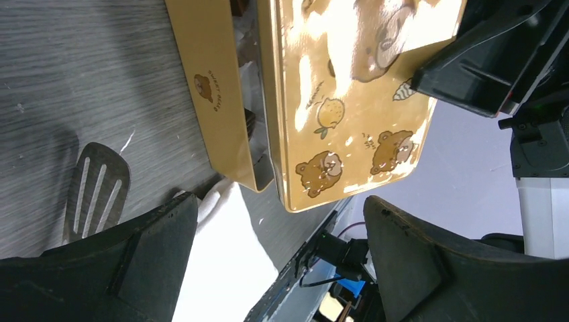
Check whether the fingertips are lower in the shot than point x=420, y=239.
No.
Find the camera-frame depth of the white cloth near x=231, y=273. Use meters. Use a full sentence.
Looking through the camera, the white cloth is about 0.323 m away.
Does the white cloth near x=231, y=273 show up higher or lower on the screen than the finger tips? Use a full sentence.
In the image, the white cloth near x=231, y=273 appears lower than the finger tips.
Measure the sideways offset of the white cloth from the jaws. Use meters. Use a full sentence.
The left-right offset of the white cloth with respect to the end effector is 0.056 m left.
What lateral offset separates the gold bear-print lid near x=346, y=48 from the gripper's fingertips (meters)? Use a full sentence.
The sideways correction needed to align the end effector with the gold bear-print lid is 0.034 m right.
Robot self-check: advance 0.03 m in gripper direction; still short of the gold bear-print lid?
yes
